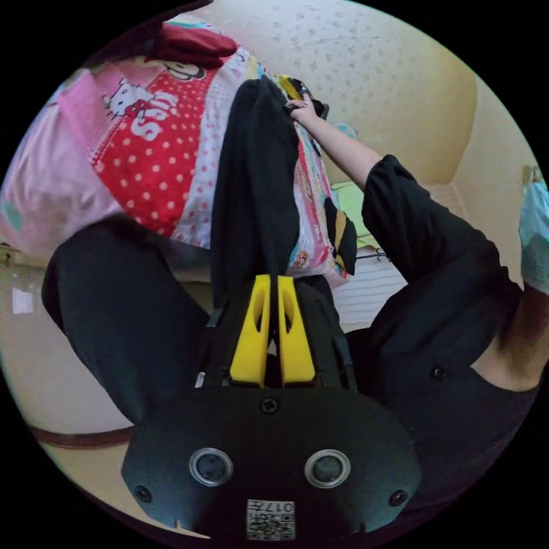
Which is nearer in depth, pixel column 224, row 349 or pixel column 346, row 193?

Pixel column 224, row 349.

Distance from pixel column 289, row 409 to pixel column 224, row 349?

4.0 centimeters.

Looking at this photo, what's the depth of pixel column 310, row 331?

8.0 centimeters.

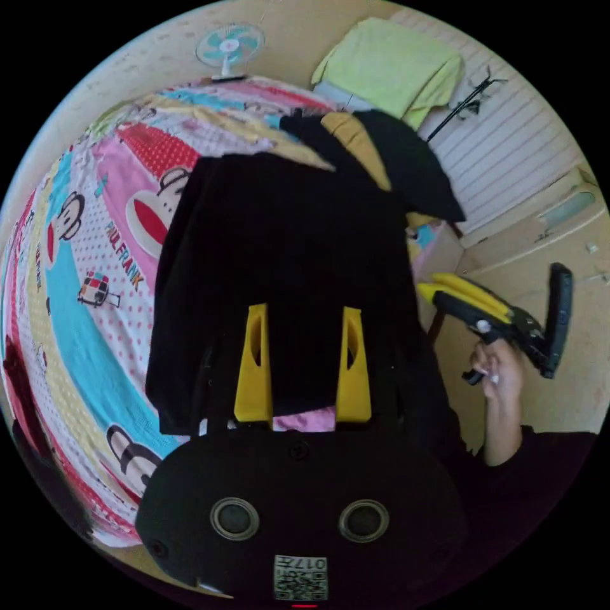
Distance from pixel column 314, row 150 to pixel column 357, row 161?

9.4 centimeters.

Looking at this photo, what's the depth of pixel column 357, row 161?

24.6 centimeters.

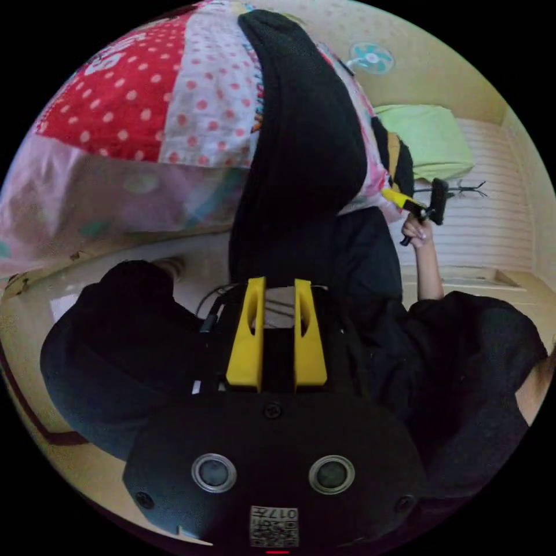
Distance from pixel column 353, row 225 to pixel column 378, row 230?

6.8 centimeters.

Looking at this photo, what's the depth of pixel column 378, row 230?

35.5 centimeters.

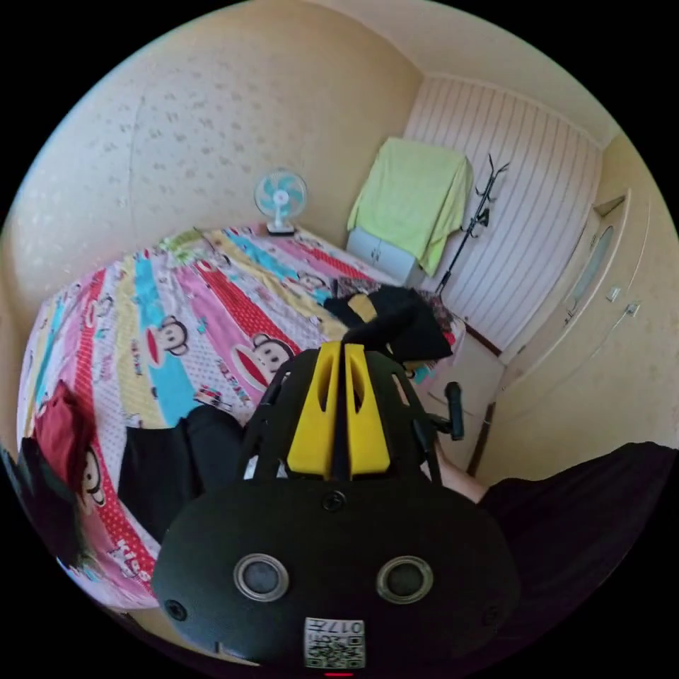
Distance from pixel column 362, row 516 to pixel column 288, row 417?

4.6 centimeters.

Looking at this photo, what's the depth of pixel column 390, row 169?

120.0 centimeters.

